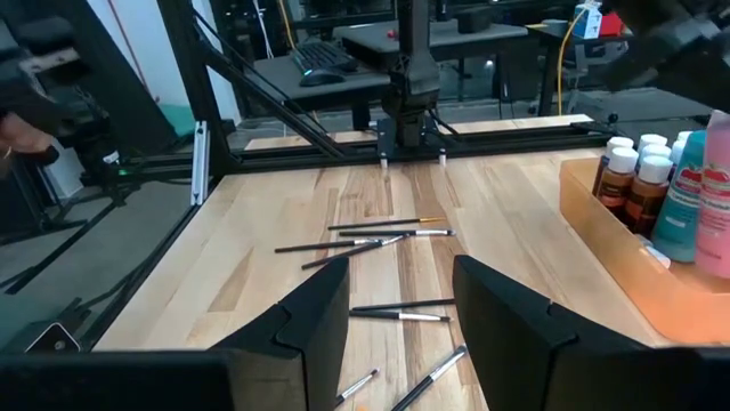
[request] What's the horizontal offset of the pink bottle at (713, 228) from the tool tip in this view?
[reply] 296 mm to the right
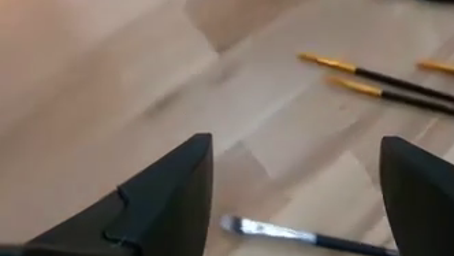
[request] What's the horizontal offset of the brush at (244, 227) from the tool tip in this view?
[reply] 16 mm to the left
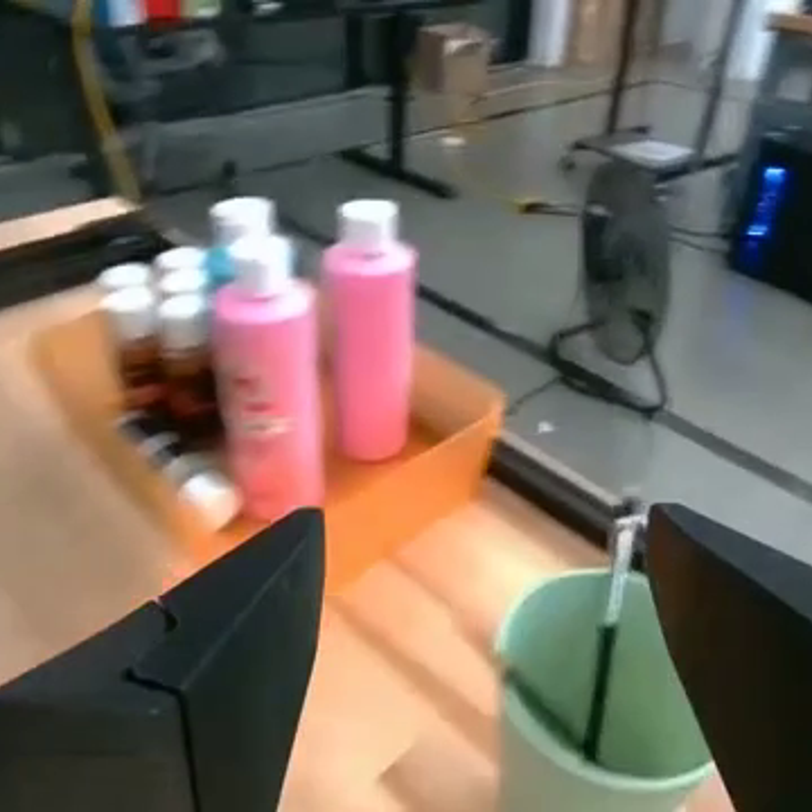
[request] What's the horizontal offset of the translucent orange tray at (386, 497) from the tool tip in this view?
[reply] 33 mm to the left
